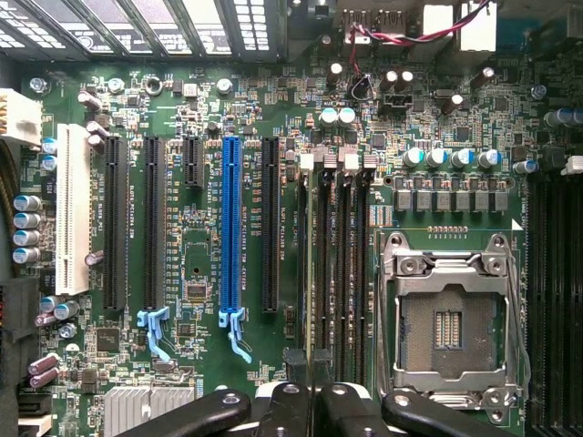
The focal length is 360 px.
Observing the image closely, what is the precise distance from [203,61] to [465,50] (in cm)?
13.4

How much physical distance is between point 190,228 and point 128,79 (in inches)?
3.49

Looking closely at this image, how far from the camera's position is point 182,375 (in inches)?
7.66

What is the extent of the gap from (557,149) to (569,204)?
0.032 metres

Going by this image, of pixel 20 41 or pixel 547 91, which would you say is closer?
pixel 20 41

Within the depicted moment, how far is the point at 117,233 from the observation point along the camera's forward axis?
186 millimetres

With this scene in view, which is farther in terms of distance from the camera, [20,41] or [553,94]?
[553,94]

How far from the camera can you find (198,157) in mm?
189

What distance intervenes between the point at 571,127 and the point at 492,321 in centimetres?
11.6

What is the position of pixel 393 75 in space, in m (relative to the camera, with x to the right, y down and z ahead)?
(0.053, -0.077, 0.185)

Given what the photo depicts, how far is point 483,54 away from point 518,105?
0.149 feet

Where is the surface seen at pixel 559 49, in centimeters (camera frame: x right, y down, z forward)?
(14.3, -9.2, 18.8)

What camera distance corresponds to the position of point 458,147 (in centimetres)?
19.7

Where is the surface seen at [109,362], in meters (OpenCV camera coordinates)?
(-0.099, 0.077, 0.194)

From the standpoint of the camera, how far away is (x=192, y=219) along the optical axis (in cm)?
19.6

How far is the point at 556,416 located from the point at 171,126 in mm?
263

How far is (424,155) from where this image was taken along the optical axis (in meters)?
0.197

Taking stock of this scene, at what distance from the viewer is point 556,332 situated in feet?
0.638

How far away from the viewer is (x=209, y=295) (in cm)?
19.5

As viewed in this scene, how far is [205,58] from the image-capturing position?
0.634ft
